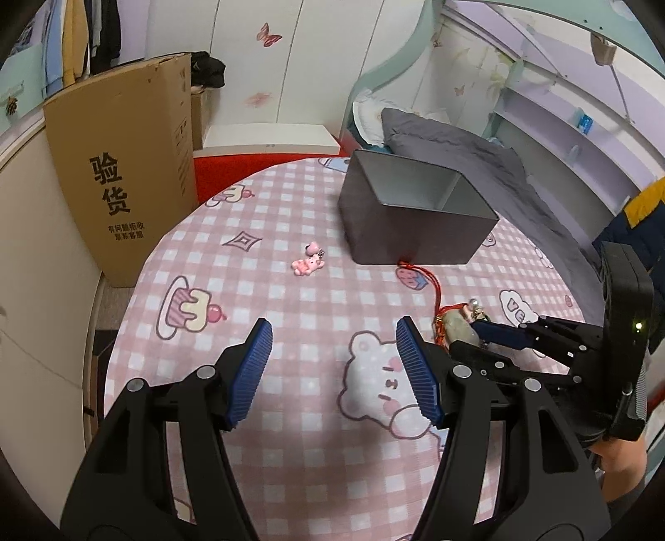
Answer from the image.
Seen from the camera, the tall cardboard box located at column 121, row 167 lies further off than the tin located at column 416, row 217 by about 31.0 cm.
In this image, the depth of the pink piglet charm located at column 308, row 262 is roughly 21.4 cm.
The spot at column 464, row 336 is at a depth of 19.2 cm.
